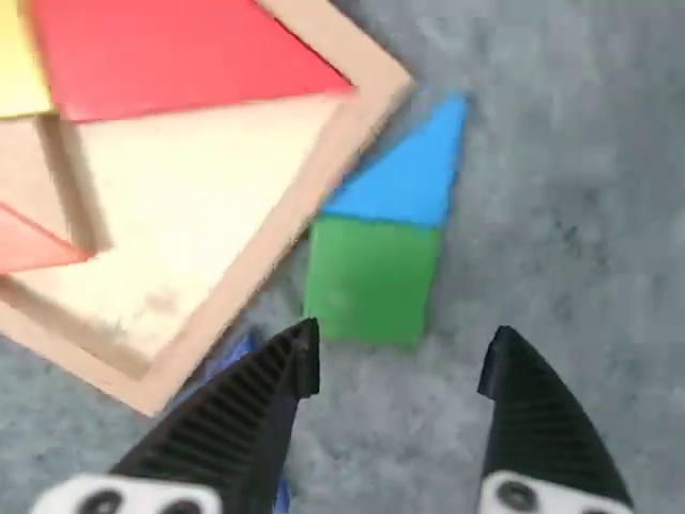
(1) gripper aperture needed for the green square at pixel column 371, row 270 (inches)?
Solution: About 1.4 inches.
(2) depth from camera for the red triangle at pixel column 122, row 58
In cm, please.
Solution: About 11.1 centimeters.
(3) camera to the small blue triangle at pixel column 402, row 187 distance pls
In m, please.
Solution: About 0.129 meters.
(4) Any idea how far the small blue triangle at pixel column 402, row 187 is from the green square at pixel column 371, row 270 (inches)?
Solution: About 1.0 inches.
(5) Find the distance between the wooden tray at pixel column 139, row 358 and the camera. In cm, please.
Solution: About 14.4 centimeters.
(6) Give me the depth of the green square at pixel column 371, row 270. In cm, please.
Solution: About 13.6 centimeters.
